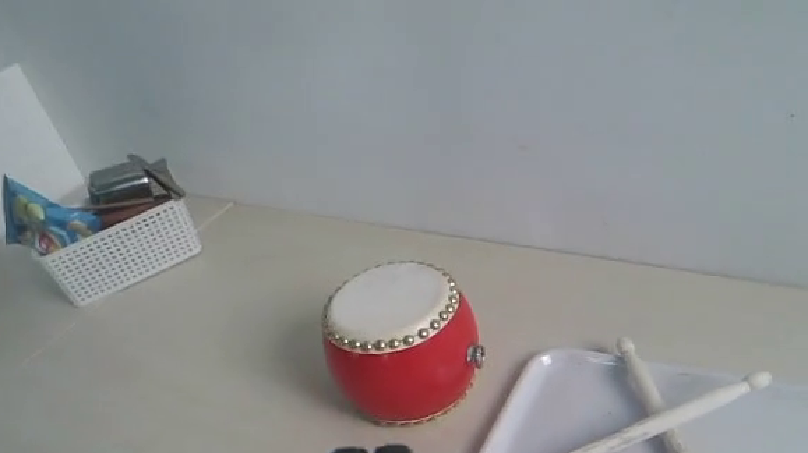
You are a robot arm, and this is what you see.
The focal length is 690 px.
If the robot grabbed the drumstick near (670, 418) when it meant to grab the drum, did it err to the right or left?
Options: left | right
right
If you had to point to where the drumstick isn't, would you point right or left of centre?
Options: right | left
left
